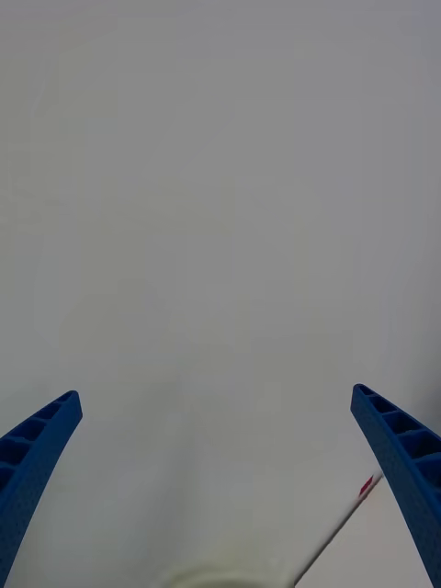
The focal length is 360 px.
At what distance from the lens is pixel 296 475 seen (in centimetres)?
39.6

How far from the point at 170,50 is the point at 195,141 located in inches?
1.96

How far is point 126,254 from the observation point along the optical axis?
21.2 cm

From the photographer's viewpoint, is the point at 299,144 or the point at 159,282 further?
the point at 299,144

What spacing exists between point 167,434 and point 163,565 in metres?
0.12

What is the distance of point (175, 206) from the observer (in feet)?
0.74

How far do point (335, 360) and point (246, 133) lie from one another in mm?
253

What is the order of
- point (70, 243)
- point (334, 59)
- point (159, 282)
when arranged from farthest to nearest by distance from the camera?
point (334, 59) → point (159, 282) → point (70, 243)

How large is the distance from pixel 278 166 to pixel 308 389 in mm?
220

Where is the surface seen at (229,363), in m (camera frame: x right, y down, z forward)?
(0.008, 0.054, 0.288)

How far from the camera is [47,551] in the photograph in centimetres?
23.0

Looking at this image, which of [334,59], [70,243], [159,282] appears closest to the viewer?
[70,243]

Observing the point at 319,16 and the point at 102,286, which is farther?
the point at 319,16

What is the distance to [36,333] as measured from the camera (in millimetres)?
193

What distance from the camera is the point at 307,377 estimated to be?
36.2 cm

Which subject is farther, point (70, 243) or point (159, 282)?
point (159, 282)

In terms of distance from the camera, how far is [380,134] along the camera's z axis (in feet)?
1.09

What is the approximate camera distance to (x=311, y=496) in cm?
43.0

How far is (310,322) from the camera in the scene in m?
0.34

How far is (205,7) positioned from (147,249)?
0.14 metres

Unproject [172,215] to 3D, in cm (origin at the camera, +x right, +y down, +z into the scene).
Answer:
(-2.9, -5.0, 22.6)

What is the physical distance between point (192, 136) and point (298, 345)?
0.684ft

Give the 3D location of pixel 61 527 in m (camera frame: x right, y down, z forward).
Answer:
(-0.102, 0.149, 0.230)
